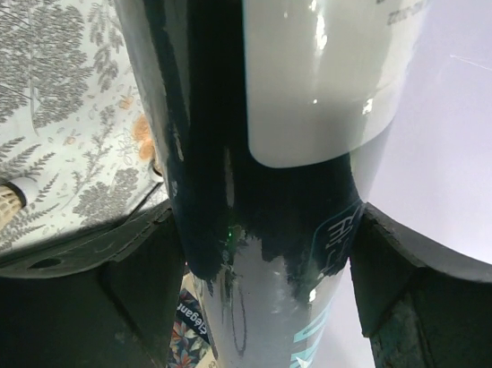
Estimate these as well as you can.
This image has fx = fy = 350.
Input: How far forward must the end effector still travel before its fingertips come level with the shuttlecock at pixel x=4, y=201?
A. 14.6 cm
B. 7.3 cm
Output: B
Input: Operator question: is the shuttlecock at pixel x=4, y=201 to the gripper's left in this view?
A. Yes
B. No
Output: A
